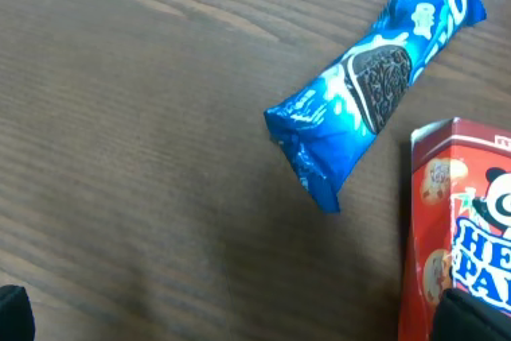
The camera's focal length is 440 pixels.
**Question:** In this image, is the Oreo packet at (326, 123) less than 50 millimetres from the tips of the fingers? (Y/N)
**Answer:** N

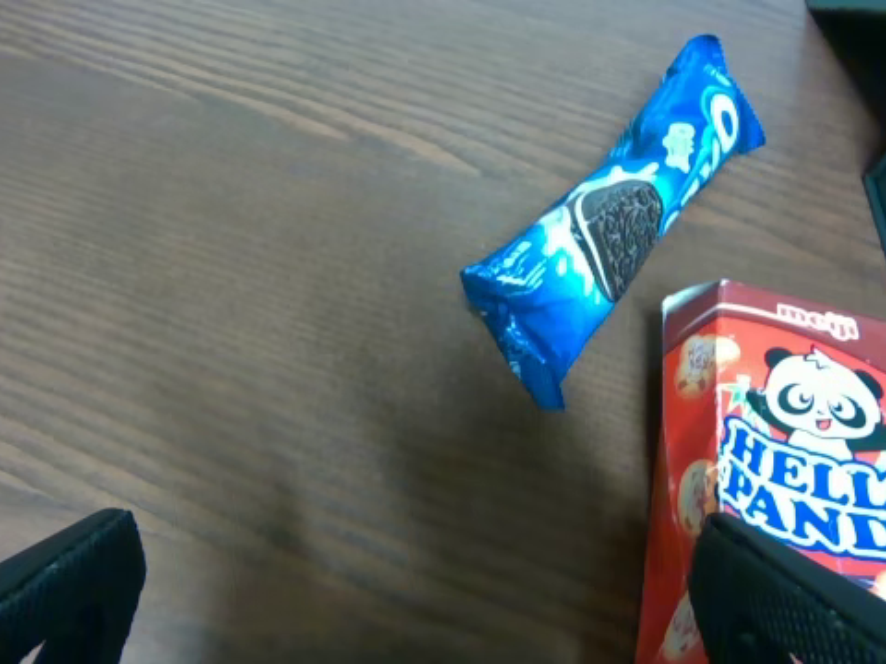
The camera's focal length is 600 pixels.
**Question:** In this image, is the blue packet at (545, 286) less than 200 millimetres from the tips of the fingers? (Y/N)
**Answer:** Y

